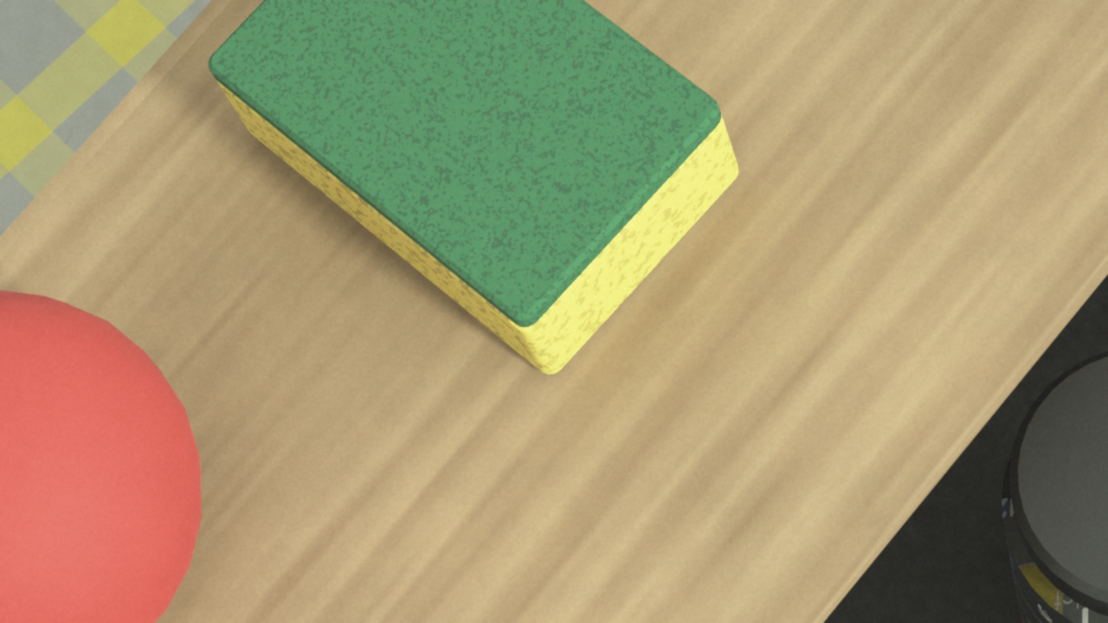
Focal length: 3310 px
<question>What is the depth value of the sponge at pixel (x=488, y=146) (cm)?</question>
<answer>68.9</answer>
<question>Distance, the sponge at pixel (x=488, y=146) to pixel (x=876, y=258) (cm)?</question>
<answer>8.6</answer>
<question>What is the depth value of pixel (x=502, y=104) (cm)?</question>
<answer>69.2</answer>
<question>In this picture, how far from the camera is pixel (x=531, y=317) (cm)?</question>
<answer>67.5</answer>
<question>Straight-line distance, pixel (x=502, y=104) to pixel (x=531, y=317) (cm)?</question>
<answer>4.8</answer>
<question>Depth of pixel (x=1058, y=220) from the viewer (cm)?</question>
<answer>69.8</answer>
